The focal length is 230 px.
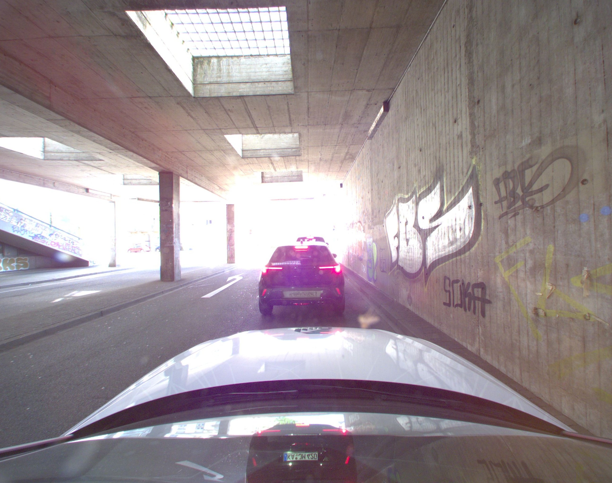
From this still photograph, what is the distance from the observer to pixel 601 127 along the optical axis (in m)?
1.61

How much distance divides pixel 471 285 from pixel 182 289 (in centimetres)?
777

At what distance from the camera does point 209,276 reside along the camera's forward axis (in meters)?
10.1

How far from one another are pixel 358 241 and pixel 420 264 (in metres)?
5.33

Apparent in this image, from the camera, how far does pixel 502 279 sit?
2440 millimetres

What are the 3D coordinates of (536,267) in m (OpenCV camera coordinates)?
(2.05, 0.24, 2.08)

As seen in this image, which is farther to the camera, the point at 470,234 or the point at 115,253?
the point at 115,253

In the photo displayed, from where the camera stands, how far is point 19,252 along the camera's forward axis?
1331 cm

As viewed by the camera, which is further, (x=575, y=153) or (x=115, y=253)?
(x=115, y=253)

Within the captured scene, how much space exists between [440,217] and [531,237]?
1.45 meters

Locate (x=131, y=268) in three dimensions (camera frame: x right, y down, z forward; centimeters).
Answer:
(-1223, 193, 1566)

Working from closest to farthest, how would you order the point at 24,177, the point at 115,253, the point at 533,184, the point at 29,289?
the point at 533,184 → the point at 29,289 → the point at 24,177 → the point at 115,253

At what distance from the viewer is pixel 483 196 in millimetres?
2681

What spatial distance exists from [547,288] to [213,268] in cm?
1276

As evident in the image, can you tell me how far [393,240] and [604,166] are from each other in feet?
13.1

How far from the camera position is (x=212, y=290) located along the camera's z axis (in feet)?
23.5

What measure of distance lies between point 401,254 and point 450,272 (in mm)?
1738

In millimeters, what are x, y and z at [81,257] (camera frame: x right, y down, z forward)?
(-15075, 1140, 15089)

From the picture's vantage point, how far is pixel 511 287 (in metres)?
2.33

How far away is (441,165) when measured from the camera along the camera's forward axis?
3512 mm

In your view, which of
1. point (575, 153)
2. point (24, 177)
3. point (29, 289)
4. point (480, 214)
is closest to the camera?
point (575, 153)

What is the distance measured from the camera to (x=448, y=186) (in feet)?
11.0

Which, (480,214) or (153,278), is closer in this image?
(480,214)
